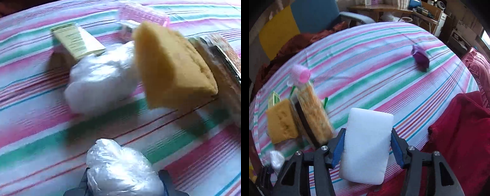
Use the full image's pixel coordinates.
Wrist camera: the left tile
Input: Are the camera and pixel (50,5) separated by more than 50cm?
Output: No.
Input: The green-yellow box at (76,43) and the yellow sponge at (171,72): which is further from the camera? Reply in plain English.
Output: For the green-yellow box at (76,43) versus the yellow sponge at (171,72), the deeper object is the green-yellow box.
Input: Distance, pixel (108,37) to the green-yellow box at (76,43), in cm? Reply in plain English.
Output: Measured in 3D, the distance from pixel (108,37) to the green-yellow box at (76,43) is 7.8cm.
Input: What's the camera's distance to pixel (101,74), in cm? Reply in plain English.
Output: The distance between the lens and pixel (101,74) is 13.7cm.
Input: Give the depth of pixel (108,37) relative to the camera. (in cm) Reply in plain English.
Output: Pixel (108,37) is at a depth of 24.3cm.
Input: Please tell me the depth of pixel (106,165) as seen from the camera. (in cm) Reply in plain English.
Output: From where the picture was taken, pixel (106,165) is about 9.9cm away.
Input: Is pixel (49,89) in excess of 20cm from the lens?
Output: No.
